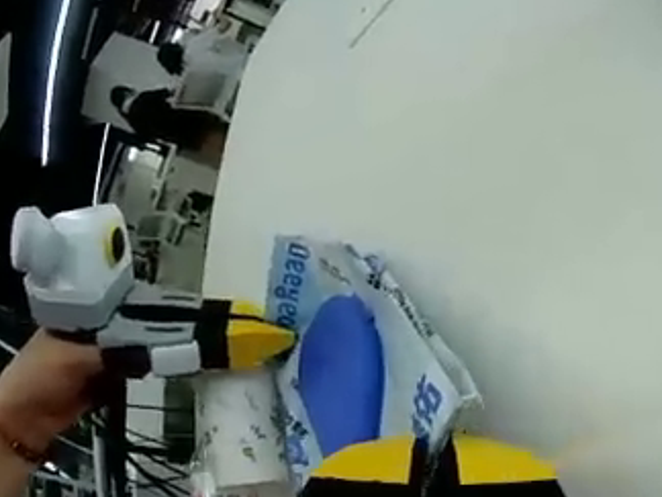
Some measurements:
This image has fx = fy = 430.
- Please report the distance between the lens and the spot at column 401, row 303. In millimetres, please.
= 172
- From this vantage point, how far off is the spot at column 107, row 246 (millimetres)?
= 253
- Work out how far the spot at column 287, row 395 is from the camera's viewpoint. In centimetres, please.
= 26.9
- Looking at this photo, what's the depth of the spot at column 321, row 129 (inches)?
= 15.2
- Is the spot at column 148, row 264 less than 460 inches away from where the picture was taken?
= Yes
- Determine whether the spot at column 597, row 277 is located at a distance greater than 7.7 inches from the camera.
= No
